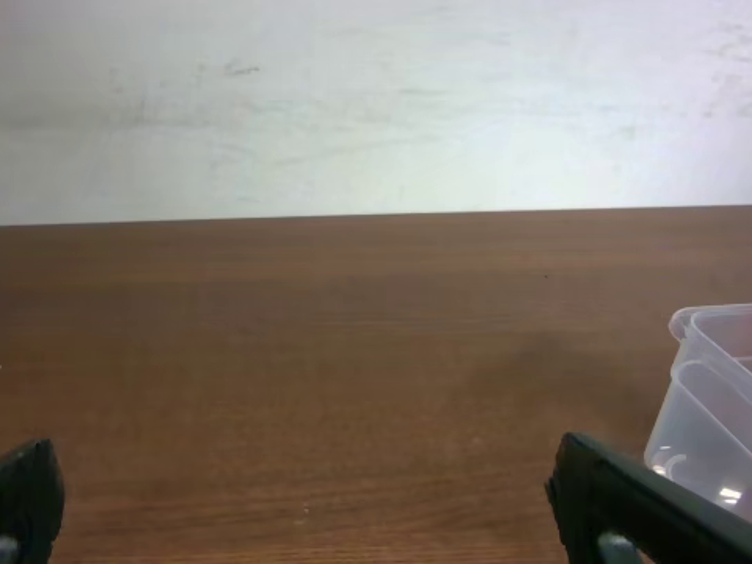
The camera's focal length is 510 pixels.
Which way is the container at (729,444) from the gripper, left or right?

right

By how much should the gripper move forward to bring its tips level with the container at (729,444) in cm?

about 11.1cm

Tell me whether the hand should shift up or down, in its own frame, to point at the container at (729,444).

down

